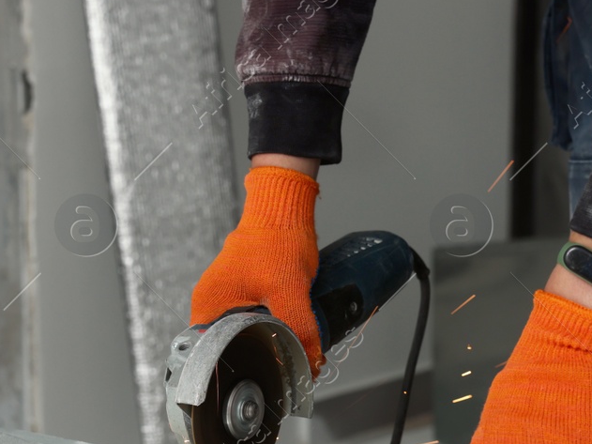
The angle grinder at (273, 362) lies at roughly one hundred forty-three centimetres from the camera.
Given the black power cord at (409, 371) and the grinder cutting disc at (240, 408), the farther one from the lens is the black power cord.
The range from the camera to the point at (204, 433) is one hundred thirty-six centimetres.
